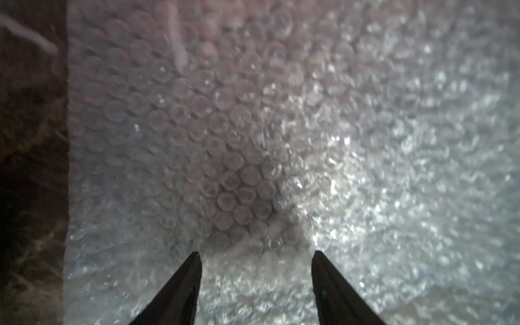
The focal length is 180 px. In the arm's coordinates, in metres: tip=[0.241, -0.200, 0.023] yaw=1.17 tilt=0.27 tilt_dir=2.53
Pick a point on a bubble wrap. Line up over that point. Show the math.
Bubble wrap: at (253, 127)
Going straight down, the gripper lands at: (254, 247)
Gap right in the image ≈ -0.001 m
Gap up in the image ≈ 0.065 m
Image right, in the arm's axes = (cos(yaw), sin(yaw)) = (cos(1.17), sin(1.17)) = (0.390, 0.921)
Image up, in the arm's axes = (-sin(yaw), cos(yaw)) = (-0.921, 0.390)
Move = gap right × image right + gap up × image up = -0.001 × (0.390, 0.921) + 0.065 × (-0.921, 0.390) = (-0.060, 0.024) m
New position = tip + move = (0.241, -0.200) + (-0.060, 0.024) = (0.181, -0.176) m
Distance to move = √((-0.060)² + 0.024²) = 0.065 m
Lined up before moving (within 0.02 m)? 0.065 ≥ 0.02, so no
